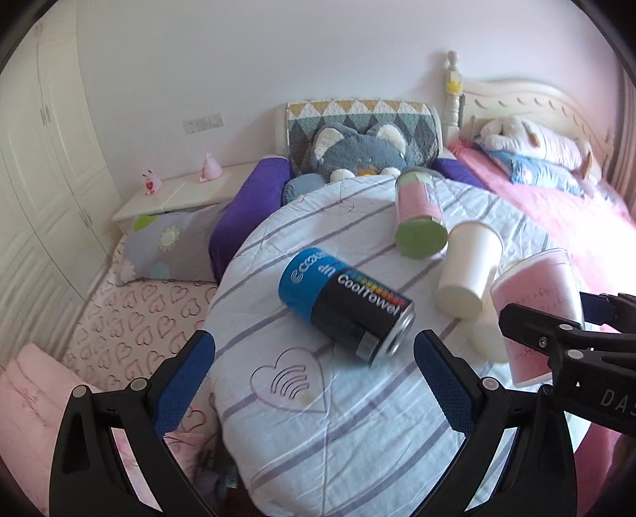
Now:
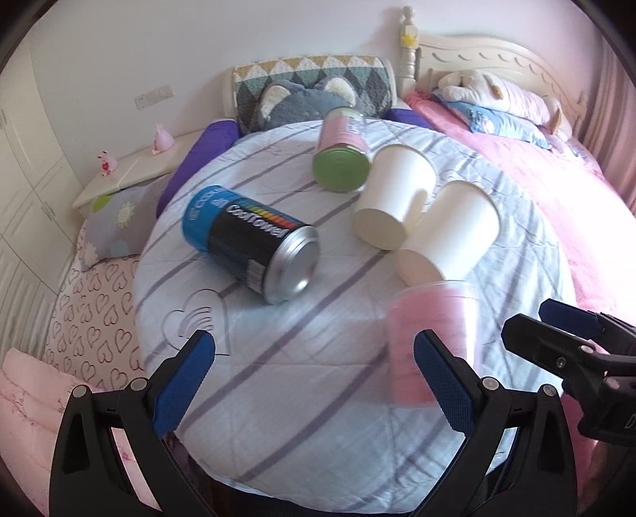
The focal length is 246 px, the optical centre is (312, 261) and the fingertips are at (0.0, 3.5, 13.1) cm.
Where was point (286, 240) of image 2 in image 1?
[400, 318]
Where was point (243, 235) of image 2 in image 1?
[357, 308]
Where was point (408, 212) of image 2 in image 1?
[484, 288]
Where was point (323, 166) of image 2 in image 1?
[406, 234]
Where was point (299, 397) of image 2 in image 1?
[391, 447]
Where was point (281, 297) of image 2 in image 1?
[379, 361]
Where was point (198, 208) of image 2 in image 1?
[302, 271]
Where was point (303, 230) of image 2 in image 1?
[410, 307]
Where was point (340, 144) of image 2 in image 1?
[424, 215]
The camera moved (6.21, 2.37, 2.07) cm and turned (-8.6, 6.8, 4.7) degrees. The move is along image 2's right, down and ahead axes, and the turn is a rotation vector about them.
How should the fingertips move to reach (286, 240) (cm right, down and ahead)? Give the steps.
Same point in image 1: (400, 318)
Lens distortion: too large to triangulate
Depth by eye ≈ 15.7 cm
Right of the camera = (x − centre x) × depth ÷ focal length = (286 − 312) × 15.7 ÷ 246 = -1.7 cm
Down from the camera = (y − centre y) × depth ÷ focal length = (240 − 261) × 15.7 ÷ 246 = -1.3 cm
From the fingertips = (right, down, depth) − fingertips = (-1.7, -1.3, 15.7) − (0.0, 3.5, 13.1) = (-1.7, -4.8, 2.6) cm
Between the fingers? no
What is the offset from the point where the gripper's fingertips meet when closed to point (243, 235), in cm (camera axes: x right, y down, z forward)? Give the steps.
Same point in image 1: (357, 308)
Lens distortion: small
Corrected for the turn = (357, 308) rotated by (8.6, -6.8, -4.7) degrees = (329, 268)
Parallax in x = 329 − 243 = 86 px
Pixels from centre = 329 − 312 = 17 px
Depth = (focal length × move right − pixels from centre × move ahead) ÷ parallax = (246 × 6.21 − 17 × 2.07) ÷ 86 = (1527.66 − 35.19) ÷ 86 = 1492.47 ÷ 86 = 17.4 cm
Right of the camera ≈ -5.0 cm
Down from the camera ≈ -1.9 cm
From the fingertips = (right, down, depth) − fingertips = (-5.0, -1.9, 17.4) − (0.0, 3.5, 13.1) = (-5.0, -5.4, 4.3) cm
Between the fingers? no
